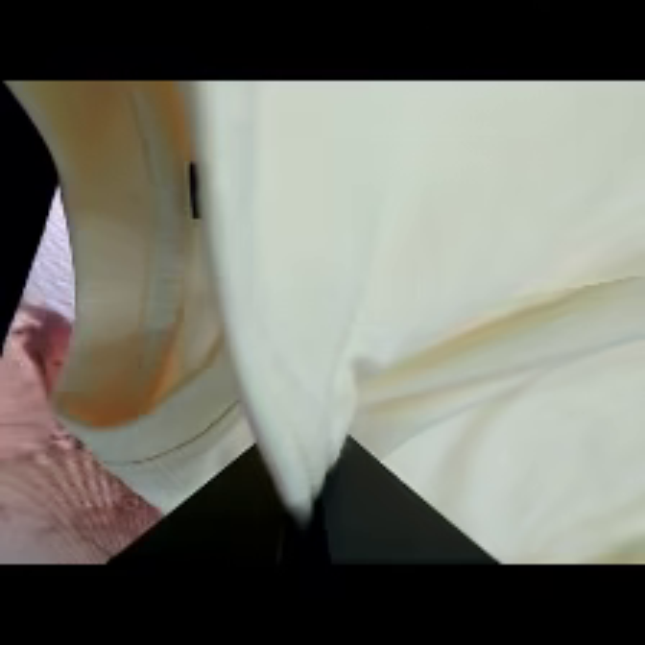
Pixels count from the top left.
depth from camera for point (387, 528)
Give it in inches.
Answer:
4.8 inches.
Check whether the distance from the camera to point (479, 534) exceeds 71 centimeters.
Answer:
Nope.
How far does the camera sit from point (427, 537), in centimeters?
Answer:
12.0 centimeters.
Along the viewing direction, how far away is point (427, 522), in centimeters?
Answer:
12.5 centimeters.
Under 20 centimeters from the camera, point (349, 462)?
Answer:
Yep.
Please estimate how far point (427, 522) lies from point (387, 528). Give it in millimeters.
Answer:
8 millimeters.
